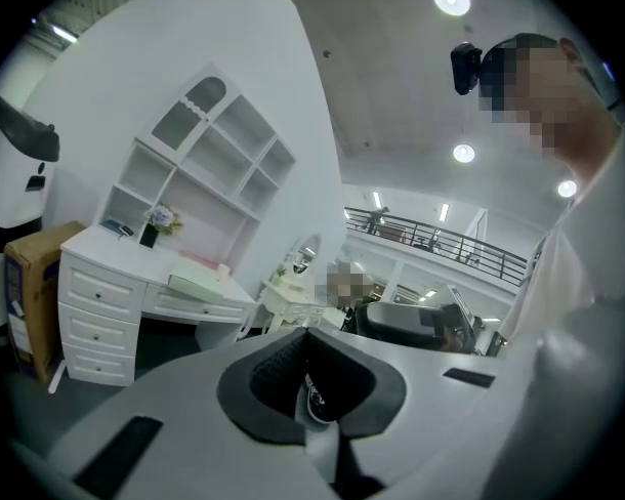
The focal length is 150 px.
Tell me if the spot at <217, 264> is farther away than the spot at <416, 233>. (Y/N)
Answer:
N
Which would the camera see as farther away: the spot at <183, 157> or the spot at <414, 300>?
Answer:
The spot at <414, 300>
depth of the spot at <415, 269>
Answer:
Approx. 3.61 m
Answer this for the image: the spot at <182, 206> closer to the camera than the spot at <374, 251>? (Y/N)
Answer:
Y
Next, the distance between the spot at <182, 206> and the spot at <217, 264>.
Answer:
Approx. 0.54 m
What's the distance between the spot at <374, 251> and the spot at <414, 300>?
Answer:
Approx. 1.86 m
